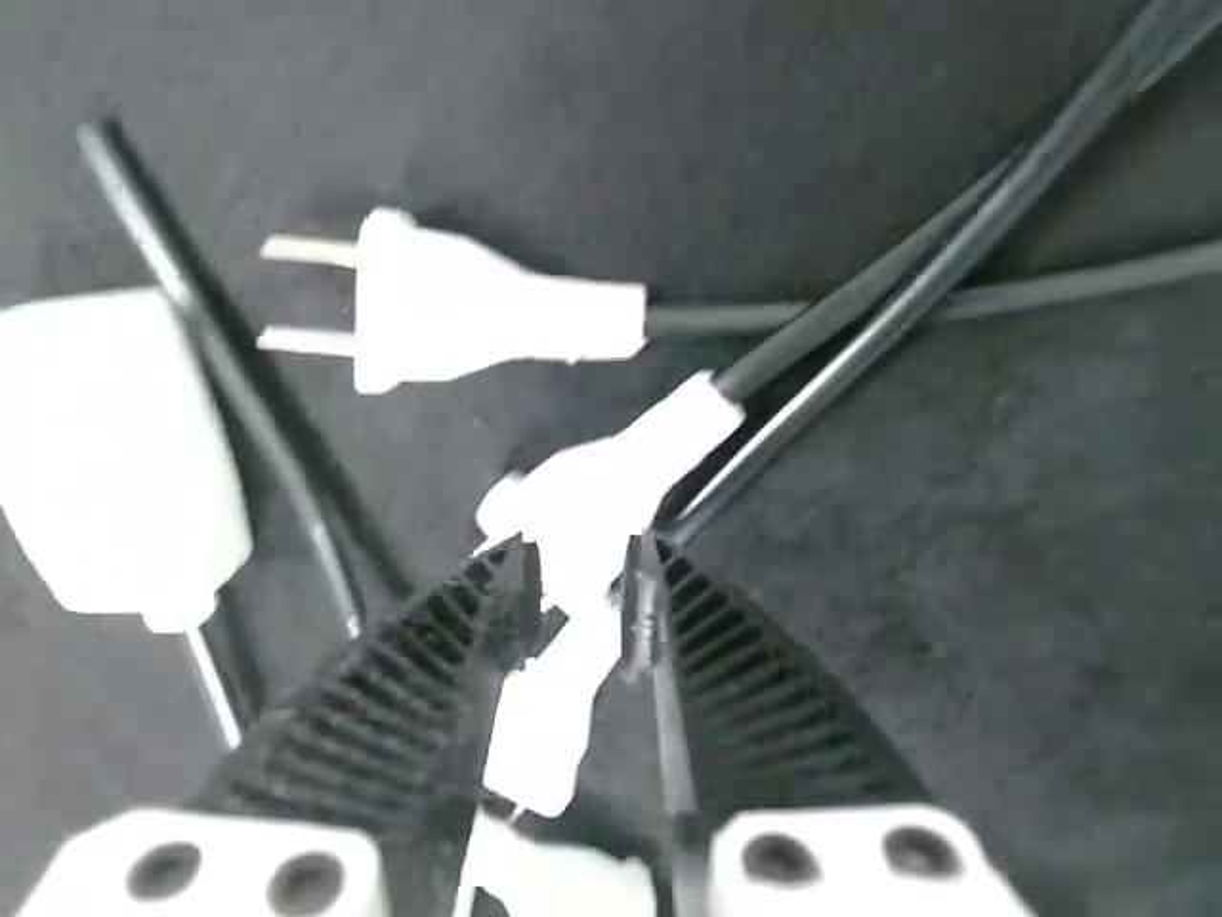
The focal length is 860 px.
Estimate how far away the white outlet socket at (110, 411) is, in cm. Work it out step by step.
Actual size ≈ 5.3 cm
Opposite edges: (94, 295), (138, 613)
Size in the image = √((138 - 94)² + (613 - 295)²) = 321 px
Distance from the camera = focal length × actual size / size in the image = 860 × 5.3 / 321 = 14.2 cm
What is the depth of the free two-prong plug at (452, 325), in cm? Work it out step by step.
Actual size ≈ 2.2 cm
Opposite edges: (439, 230), (460, 377)
Size in the image = √((460 - 439)² + (377 - 230)²) = 148 px
Distance from the camera = focal length × actual size / size in the image = 860 × 2.2 / 148 = 12.8 cm
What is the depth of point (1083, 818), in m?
0.14
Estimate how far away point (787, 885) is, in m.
0.07
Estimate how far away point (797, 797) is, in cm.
8.4
